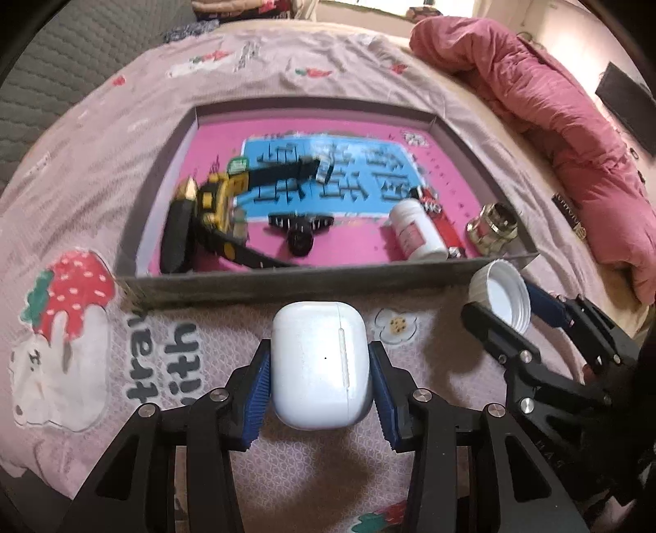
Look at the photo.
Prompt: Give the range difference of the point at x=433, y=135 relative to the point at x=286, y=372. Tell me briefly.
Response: Estimated 171 millimeters.

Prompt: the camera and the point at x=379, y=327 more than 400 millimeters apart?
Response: no

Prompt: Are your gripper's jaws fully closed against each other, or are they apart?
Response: The jaws are apart, partly open around an object.

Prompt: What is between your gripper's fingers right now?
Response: A white earbud case

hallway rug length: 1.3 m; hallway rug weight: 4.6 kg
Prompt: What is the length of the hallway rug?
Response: 1.3 m

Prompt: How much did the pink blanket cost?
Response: Can't tell from the photo

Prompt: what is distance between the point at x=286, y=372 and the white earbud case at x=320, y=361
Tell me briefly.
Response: 14 millimeters

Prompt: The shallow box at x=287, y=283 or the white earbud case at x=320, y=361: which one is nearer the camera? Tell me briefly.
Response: I'd say the white earbud case.

